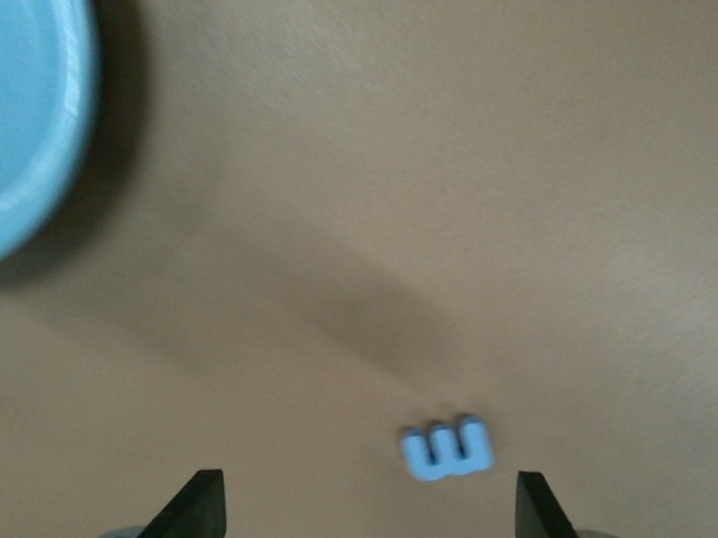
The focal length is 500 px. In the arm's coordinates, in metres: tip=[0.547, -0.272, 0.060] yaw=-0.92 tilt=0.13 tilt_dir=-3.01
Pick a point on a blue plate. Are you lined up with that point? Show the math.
Blue plate: pixel (44, 58)
Going straight down, the gripper lands at: (388, 418)
Offset right in the image ≈ -0.133 m
Offset up in the image ≈ 0.158 m
Image right, in the arm's axes = (cos(yaw), sin(yaw)) = (cos(-0.92), sin(-0.92)) = (0.606, -0.796)
Image up, in the arm's axes = (-sin(yaw), cos(yaw)) = (0.796, 0.606)
Move = offset right × image right + offset up × image up = -0.133 × (0.606, -0.796) + 0.158 × (0.796, 0.606) = (0.045, 0.202) m
New position = tip + move = (0.547, -0.272) + (0.045, 0.202) = (0.592, -0.070) m
Length of the move = √(0.045² + 0.202²) = 0.207 m
Lined up (within 0.02 m)? 0.207 ≥ 0.02, so no
